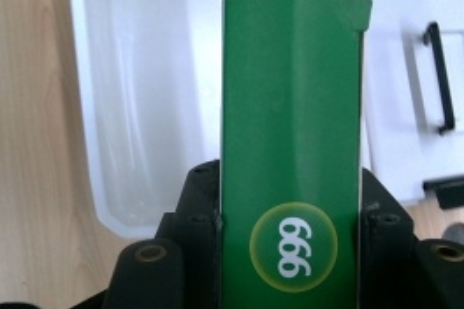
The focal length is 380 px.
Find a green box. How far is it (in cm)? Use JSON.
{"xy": [294, 30], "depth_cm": 8.0}
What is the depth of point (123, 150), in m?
0.347
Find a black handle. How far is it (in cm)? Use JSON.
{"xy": [431, 35], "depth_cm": 35.9}
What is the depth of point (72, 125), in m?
0.342
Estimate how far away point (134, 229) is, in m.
0.225
